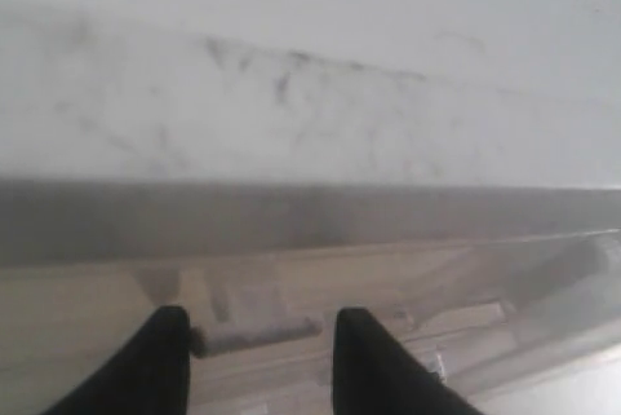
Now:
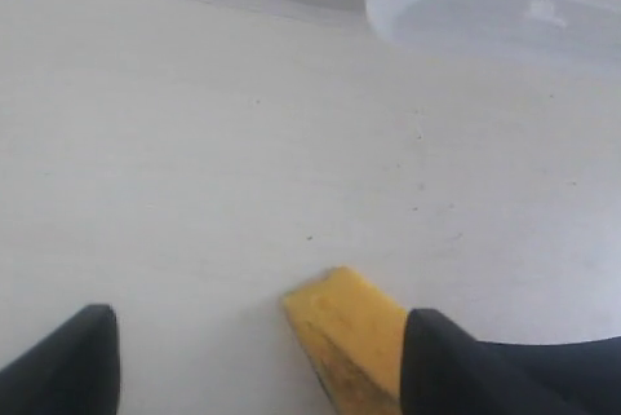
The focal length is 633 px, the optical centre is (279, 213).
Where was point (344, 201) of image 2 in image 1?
out of view
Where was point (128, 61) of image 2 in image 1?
out of view
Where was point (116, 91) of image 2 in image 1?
out of view
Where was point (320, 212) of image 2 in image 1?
out of view
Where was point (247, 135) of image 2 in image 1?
out of view
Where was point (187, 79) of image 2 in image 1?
out of view
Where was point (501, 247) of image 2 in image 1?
out of view
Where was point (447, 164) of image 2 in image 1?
out of view
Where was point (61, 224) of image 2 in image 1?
out of view
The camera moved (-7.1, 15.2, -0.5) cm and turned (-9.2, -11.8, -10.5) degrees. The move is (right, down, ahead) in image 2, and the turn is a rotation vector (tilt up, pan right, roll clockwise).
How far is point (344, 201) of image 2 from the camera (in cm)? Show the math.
Match in image 1: out of view, so can't triangulate
Depth by eye ≈ 27.4 cm
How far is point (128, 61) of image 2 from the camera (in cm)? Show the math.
Match in image 1: out of view, so can't triangulate
Depth by eye ≈ 25.2 cm
